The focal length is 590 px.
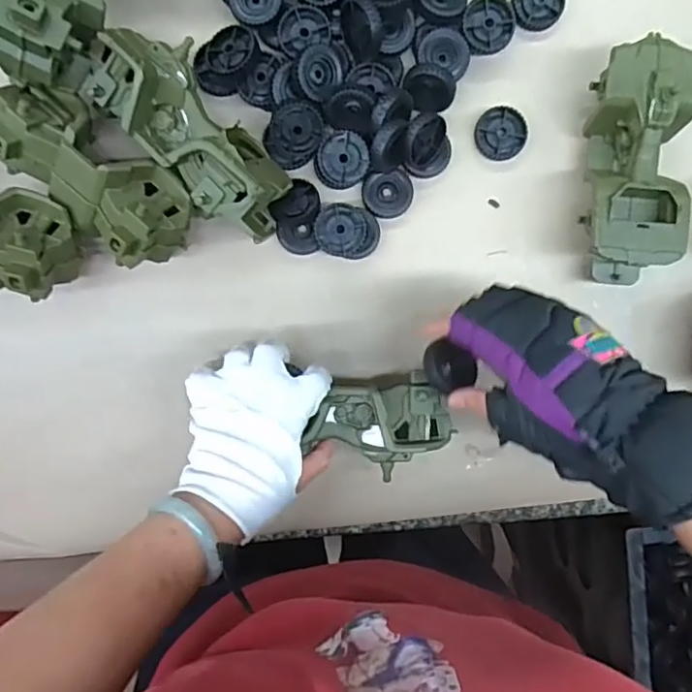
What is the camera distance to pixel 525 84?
0.518 m

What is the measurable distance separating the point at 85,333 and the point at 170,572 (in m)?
0.272

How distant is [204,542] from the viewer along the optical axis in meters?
0.391

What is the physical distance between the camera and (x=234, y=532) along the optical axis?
0.411 metres

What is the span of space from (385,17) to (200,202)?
0.217 m

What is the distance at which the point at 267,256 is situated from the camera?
0.539 meters

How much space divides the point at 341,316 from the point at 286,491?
16.9 cm

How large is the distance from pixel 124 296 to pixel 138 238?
10.1 cm

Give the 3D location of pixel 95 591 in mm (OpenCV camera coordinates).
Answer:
(-142, 139, 337)

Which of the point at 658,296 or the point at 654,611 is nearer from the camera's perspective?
the point at 658,296

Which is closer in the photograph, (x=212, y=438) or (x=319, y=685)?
(x=319, y=685)

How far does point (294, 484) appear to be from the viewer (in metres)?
0.445

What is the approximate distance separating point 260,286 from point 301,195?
0.092 metres

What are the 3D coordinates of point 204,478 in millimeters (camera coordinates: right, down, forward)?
(-101, 95, 425)

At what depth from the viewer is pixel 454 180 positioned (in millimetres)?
525

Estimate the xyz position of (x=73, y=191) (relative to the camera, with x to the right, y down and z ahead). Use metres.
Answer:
(-0.211, -0.119, 0.460)

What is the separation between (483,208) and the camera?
531 mm

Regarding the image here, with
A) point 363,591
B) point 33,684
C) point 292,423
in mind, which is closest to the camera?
point 33,684

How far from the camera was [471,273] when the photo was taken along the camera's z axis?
544 millimetres

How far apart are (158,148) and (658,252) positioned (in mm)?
403

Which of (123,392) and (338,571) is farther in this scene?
(123,392)

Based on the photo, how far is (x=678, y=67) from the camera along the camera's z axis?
1.539ft

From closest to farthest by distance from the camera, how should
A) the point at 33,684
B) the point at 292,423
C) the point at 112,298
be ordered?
the point at 33,684 < the point at 292,423 < the point at 112,298
